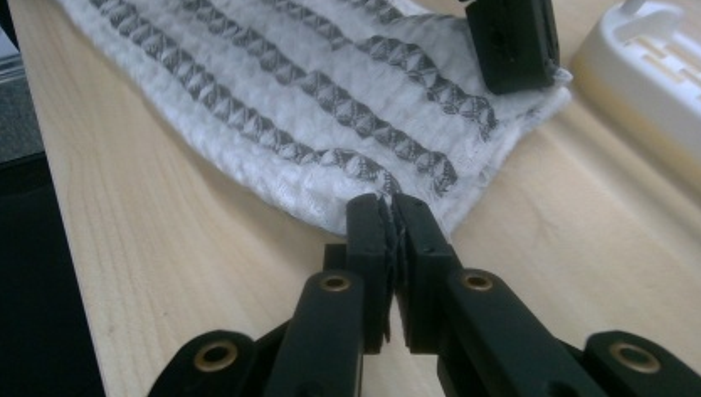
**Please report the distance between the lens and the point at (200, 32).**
6.9 inches

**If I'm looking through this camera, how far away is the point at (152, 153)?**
5.7 inches

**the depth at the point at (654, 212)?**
5.9 inches

